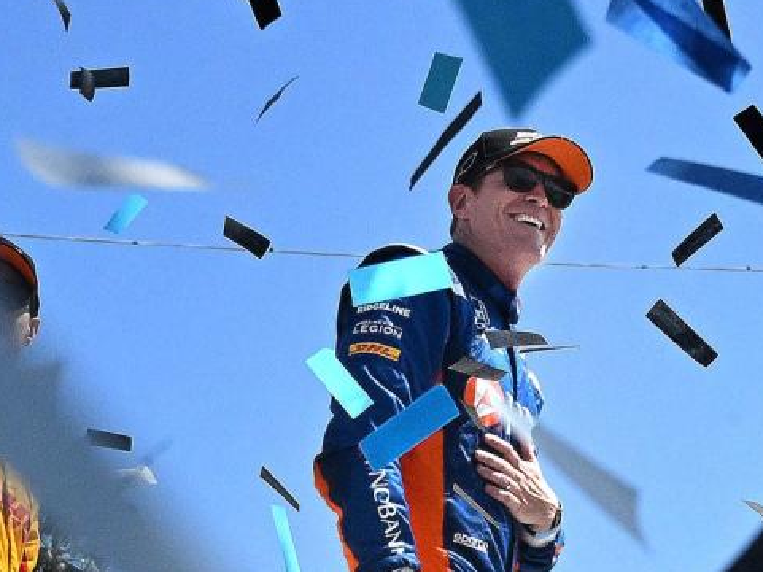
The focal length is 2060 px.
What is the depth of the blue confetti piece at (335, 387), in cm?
336.7
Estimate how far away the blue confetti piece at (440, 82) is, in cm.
331.8
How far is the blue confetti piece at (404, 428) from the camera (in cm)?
337.5
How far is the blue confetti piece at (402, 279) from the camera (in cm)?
351.0
